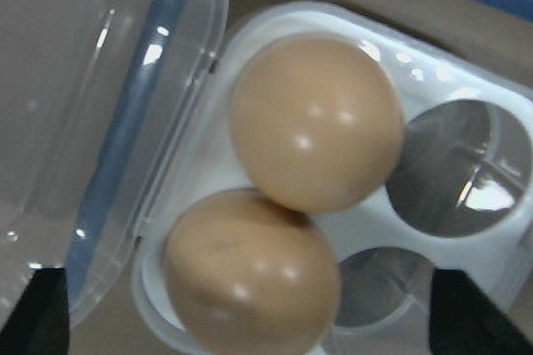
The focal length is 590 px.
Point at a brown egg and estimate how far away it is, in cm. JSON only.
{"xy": [252, 271], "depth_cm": 13.6}
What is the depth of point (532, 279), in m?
0.201
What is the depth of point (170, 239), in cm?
15.4
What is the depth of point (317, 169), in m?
0.133
